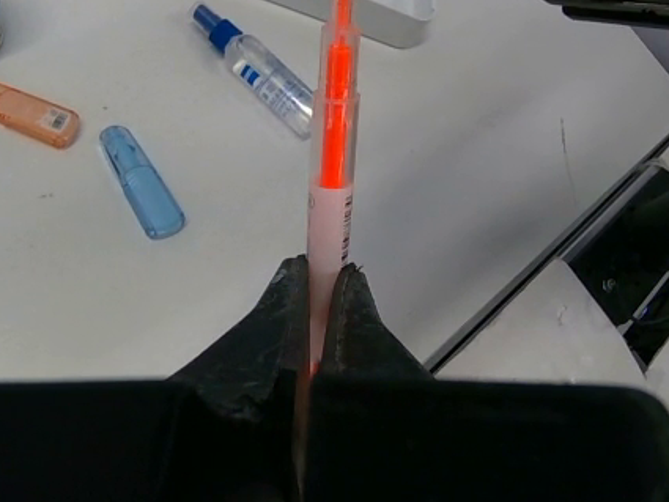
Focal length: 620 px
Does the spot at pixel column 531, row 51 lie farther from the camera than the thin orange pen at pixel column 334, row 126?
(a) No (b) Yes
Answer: b
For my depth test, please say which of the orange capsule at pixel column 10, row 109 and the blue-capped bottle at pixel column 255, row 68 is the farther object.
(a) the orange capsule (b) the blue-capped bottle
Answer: b
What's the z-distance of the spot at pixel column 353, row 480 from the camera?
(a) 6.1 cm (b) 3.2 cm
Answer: b
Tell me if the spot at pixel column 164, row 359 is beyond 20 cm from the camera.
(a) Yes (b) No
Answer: a
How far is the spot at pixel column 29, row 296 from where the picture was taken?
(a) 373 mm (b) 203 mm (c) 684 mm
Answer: a
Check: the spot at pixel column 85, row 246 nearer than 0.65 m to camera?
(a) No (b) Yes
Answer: b
